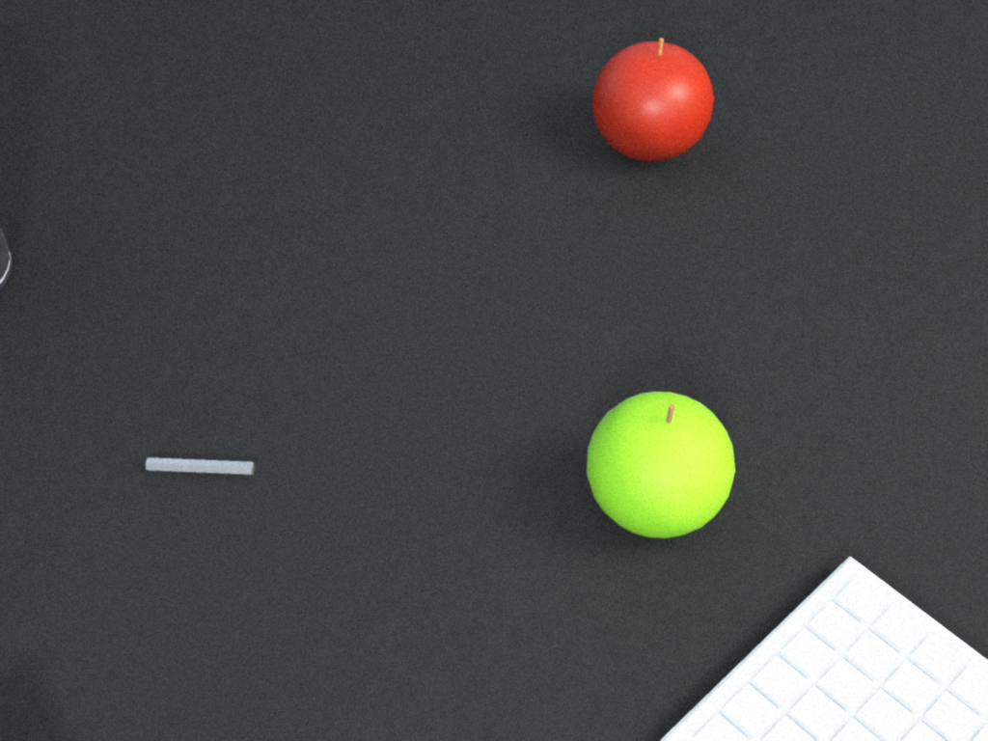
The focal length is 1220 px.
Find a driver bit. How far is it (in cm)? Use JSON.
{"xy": [200, 466], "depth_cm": 57.8}
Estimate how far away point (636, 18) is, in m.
0.855
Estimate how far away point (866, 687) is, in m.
0.497
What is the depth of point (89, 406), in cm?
60.8
